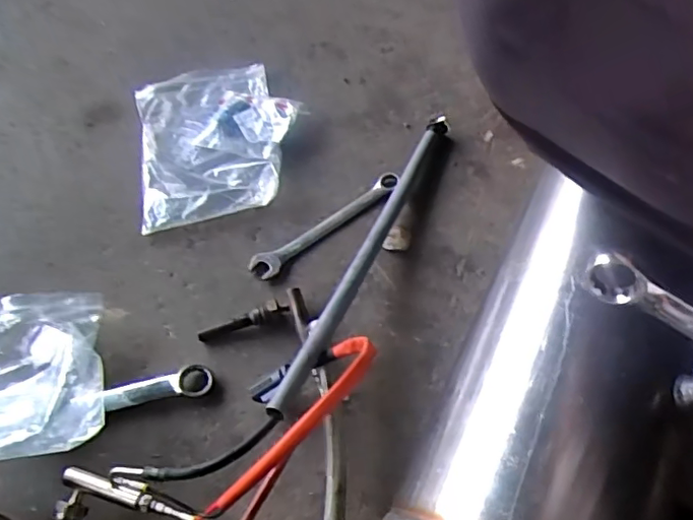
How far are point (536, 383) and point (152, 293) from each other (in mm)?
406

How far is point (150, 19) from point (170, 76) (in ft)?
0.553

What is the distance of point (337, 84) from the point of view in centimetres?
74.9

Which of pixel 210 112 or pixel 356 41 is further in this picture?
pixel 356 41

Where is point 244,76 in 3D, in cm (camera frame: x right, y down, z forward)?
(-13.4, -24.1, 76.5)

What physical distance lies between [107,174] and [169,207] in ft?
0.384

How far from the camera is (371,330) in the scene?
557mm

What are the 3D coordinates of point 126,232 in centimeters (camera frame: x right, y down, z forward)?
(-24.0, -3.0, 63.5)

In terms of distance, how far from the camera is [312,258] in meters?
0.600

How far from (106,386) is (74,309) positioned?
3.19 inches

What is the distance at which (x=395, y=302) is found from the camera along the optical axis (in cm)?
57.1

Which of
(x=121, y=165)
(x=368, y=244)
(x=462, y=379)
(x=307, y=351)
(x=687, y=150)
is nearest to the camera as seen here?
(x=687, y=150)

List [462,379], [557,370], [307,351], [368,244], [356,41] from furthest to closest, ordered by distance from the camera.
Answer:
1. [356,41]
2. [368,244]
3. [307,351]
4. [462,379]
5. [557,370]

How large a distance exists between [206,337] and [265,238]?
12.8 cm

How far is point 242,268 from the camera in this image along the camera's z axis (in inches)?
23.55

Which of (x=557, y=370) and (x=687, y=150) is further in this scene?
(x=557, y=370)

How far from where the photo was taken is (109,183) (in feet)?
2.221

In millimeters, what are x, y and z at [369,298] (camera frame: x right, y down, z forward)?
(23, 38, 573)

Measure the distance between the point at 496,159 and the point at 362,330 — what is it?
0.264m

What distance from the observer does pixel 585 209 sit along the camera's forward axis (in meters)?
0.372

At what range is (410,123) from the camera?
70.5cm

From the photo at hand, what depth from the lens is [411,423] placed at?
51.6cm
